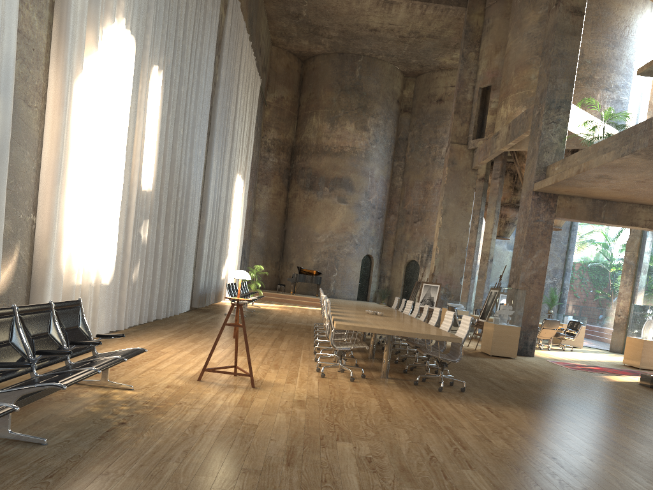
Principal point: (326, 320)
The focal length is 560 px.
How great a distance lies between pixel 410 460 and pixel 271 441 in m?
1.08

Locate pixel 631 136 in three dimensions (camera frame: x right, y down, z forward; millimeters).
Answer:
(5166, -3113, 9487)

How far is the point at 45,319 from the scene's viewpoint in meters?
4.68

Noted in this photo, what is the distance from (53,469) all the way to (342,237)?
931 inches

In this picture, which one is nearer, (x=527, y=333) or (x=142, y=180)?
(x=142, y=180)

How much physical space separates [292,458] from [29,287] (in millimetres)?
4074

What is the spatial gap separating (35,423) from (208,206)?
1141cm

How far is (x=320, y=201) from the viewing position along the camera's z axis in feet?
86.3

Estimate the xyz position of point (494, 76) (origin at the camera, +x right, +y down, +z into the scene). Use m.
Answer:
(5.66, -8.23, 18.88)

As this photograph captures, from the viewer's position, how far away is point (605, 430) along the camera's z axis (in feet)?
20.4

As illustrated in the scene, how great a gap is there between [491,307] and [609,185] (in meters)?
37.7

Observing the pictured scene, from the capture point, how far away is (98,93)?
721 centimetres

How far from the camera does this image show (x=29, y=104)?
5.87 meters

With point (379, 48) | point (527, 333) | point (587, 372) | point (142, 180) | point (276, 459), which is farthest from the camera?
point (379, 48)

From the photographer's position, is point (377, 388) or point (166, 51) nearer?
point (377, 388)

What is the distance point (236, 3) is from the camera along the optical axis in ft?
50.0

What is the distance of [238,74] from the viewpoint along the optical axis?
17111 mm

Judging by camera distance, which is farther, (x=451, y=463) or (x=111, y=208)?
(x=111, y=208)

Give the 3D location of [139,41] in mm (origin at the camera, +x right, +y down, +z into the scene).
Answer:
(-2798, -4169, 8377)

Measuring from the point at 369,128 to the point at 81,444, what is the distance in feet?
80.9

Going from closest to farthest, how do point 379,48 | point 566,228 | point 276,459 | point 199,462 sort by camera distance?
point 199,462, point 276,459, point 566,228, point 379,48

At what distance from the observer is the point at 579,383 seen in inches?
386

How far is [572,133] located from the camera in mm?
14368
